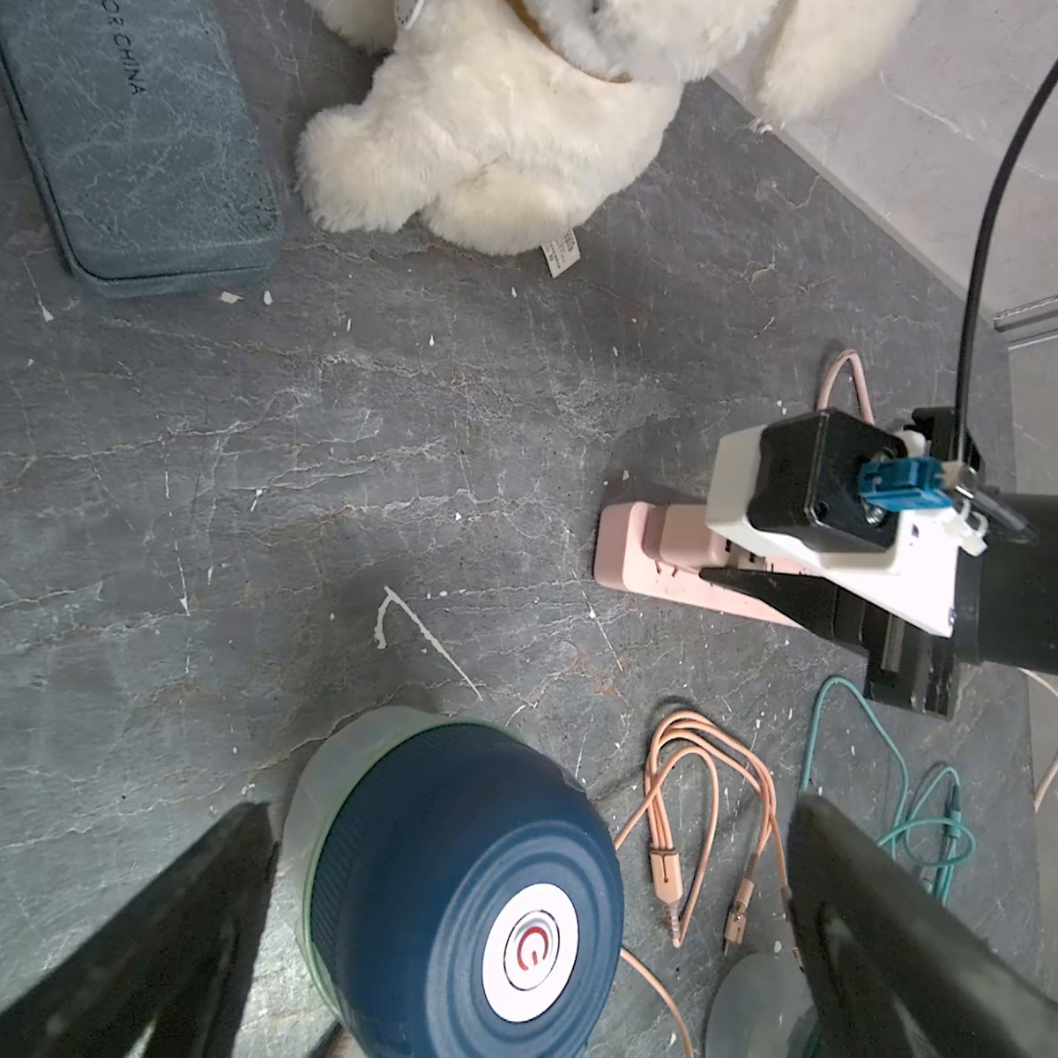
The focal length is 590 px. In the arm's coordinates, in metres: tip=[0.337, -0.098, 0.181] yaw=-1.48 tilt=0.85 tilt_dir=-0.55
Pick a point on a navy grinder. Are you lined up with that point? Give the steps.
Navy grinder: pixel (463, 869)
Going straight down, the gripper lands at: (289, 712)
Offset right in the picture: about 0.018 m
Offset up in the picture: about -0.024 m
Picture right, in the arm's axes = (cos(yaw), sin(yaw)) = (cos(-1.48), sin(-1.48)) = (0.091, -0.996)
Picture up, in the arm's axes = (-sin(yaw), cos(yaw)) = (0.996, 0.091)
Move = offset right * picture right + offset up * picture up = 0.018 * (0.091, -0.996) + (-0.024) * (0.996, 0.091) = (-0.022, -0.020) m
Target = tip + move = (0.337, -0.098) + (-0.022, -0.020) = (0.315, -0.118) m
Distance to move = sqrt((-0.022)^2 + (-0.020)^2) = 0.030 m
Lined up (within 0.02 m)? 0.030 >= 0.02, so no
